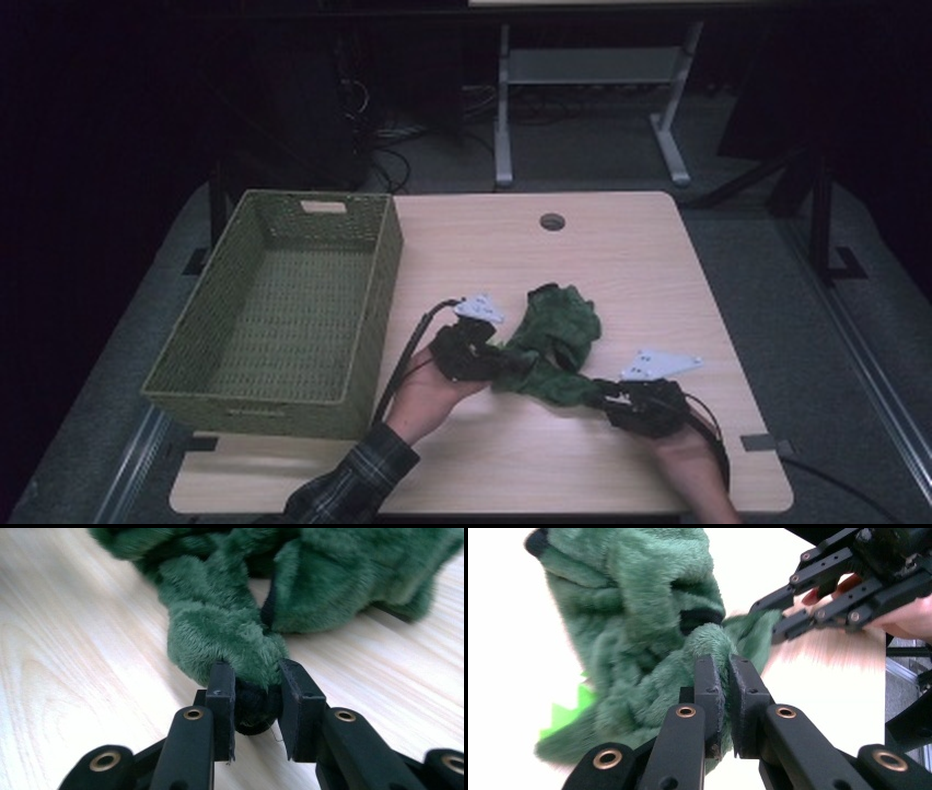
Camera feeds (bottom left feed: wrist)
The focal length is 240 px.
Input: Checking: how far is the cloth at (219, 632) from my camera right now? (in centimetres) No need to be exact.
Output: Estimated at 10 centimetres.
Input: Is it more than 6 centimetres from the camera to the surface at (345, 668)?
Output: Yep.
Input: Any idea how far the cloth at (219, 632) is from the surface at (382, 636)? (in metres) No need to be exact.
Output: 0.11 metres or so.
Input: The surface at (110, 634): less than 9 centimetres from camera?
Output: Nope.
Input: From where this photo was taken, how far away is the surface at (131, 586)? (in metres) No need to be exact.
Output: Roughly 0.18 metres.
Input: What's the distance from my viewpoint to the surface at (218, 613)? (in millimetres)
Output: About 108 millimetres.
